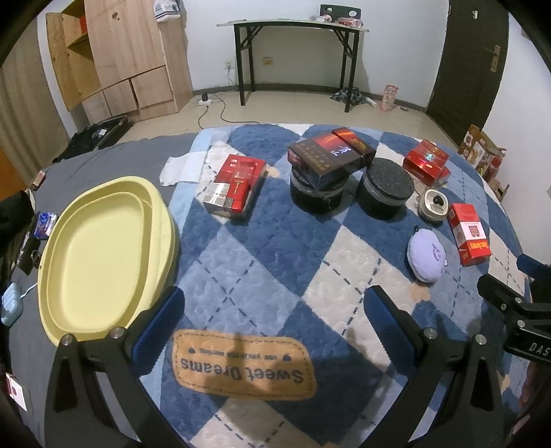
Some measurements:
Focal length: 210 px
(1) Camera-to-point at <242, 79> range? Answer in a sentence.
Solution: It's about 1.38 metres away.
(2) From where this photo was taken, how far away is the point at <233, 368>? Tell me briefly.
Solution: Approximately 0.17 metres.
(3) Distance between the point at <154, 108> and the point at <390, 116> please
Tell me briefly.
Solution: About 2.15 metres, straight-line.
